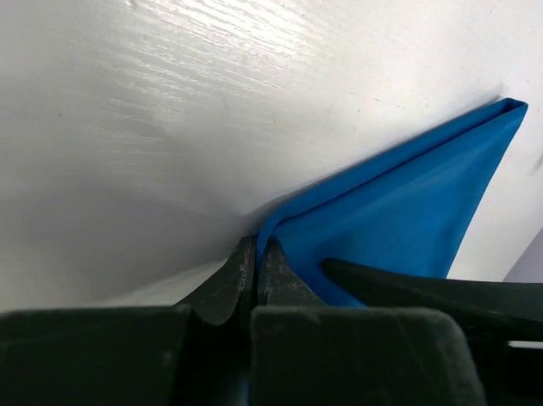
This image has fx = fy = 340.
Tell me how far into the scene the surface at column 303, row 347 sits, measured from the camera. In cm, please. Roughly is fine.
roughly 4cm
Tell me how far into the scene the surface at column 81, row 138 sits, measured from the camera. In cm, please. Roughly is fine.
roughly 9cm
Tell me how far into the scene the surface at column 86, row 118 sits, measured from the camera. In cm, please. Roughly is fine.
roughly 9cm
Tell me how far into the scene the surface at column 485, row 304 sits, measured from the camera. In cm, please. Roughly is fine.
roughly 13cm
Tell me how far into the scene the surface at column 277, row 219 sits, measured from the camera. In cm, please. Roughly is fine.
roughly 15cm
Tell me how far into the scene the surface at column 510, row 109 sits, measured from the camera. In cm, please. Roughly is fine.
roughly 23cm
